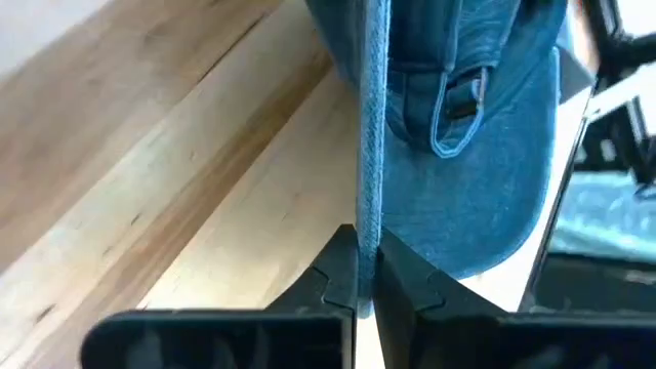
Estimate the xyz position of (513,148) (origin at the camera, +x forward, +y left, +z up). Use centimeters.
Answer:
(16.9, -9.3, 2.0)

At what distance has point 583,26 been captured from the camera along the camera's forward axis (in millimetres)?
475

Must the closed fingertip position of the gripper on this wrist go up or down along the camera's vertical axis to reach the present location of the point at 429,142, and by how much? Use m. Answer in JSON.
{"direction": "up", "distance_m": 0.040}

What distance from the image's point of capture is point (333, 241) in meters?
0.090

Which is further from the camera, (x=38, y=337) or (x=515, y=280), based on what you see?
(x=515, y=280)

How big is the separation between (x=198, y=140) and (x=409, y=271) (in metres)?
0.134

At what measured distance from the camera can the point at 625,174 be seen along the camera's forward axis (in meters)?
0.638

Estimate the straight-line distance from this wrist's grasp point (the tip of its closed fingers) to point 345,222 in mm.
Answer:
121

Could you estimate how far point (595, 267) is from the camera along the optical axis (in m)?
1.762

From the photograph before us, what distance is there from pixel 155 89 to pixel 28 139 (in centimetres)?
5.3

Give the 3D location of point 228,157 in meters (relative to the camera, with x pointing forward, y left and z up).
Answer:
(0.178, 0.055, 0.016)

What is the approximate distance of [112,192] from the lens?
5.72 inches

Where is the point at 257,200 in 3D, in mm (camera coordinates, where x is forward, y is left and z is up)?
(189, 41, -7)

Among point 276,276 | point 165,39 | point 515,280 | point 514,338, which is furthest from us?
point 515,280

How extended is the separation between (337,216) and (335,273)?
154 mm

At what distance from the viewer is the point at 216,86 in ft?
0.568

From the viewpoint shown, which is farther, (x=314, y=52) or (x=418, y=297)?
(x=314, y=52)

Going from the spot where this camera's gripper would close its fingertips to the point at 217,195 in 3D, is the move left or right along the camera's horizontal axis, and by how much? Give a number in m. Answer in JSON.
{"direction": "left", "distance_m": 0.069}

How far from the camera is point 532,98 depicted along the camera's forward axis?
0.554 feet

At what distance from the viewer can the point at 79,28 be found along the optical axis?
13.7 centimetres

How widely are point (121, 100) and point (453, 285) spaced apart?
0.507ft

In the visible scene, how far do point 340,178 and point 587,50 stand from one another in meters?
0.494

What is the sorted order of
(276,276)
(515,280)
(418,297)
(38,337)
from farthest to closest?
(515,280) > (276,276) > (38,337) > (418,297)

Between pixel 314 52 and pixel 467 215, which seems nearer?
pixel 467 215

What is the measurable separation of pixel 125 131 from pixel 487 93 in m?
0.170

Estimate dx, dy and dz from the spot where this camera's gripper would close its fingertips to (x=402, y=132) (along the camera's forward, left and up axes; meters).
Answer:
(0.045, -0.023, 0.044)

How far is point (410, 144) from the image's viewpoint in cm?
15.7
